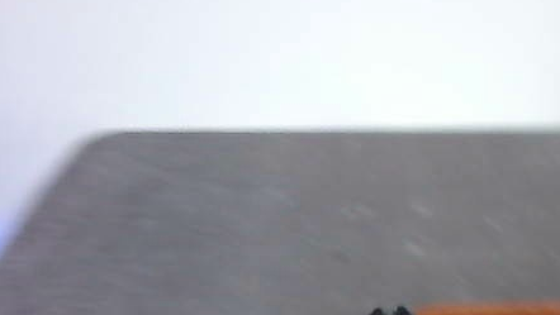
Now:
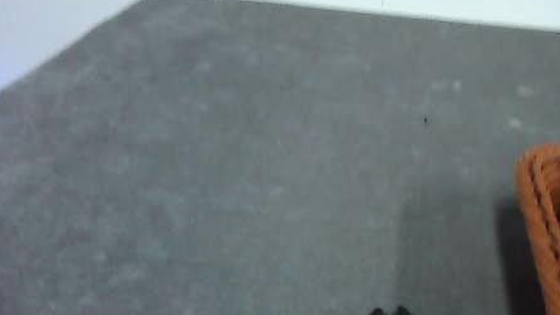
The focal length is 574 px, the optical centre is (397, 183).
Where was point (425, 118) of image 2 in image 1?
[339, 254]
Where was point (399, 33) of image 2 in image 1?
[315, 154]
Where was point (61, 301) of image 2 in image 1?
out of view
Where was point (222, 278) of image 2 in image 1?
out of view
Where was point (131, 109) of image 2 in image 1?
[86, 286]
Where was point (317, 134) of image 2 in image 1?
[249, 289]
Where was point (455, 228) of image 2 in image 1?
out of view
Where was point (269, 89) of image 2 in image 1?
[204, 241]
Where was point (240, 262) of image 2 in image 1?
out of view
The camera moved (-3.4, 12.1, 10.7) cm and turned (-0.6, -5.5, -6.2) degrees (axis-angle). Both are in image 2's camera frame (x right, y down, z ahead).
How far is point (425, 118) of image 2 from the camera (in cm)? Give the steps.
Same point in image 1: (339, 254)
Lens distortion: small
With the camera's turn undone = (339, 254) rotated by (0.6, 5.5, 6.2) degrees = (387, 244)
Parallax in y = 244 − 118 = 126 px
Pixels from centre = 244 − 183 = 61 px
Depth = (focal length × move down − pixels from centre × move ahead) / parallax = (574 × 12.1 − 61 × 10.7) / 126 = (6945.4 − 652.7) / 126 = 6292.7 / 126 = 49.9 cm
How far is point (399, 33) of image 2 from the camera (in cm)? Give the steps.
Same point in image 1: (315, 154)
Lens distortion: small
With the camera's turn undone = (315, 154) rotated by (0.6, 5.5, 6.2) degrees = (374, 143)
Parallax in y = 143 − 33 = 110 px
Pixels from centre = 143 − 183 = -40 px
Depth = (focal length × move down − pixels from centre × move ahead) / parallax = (574 × 12.1 − (-40) × 10.7) / 110 = (6945.4 − (-428)) / 110 = 7373.4 / 110 = 67.0 cm
